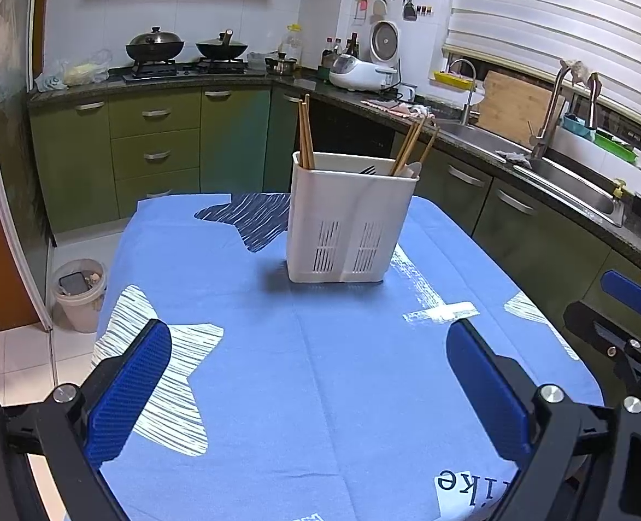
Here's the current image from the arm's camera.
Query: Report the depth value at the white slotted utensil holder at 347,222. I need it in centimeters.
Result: 38.4
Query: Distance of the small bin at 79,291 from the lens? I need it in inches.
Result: 39.5
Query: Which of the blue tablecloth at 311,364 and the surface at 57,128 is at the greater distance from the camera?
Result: surface at 57,128
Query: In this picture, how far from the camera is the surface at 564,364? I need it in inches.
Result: 14.1
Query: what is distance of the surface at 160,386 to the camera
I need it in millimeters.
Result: 277
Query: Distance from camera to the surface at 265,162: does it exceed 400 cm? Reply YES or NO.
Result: NO
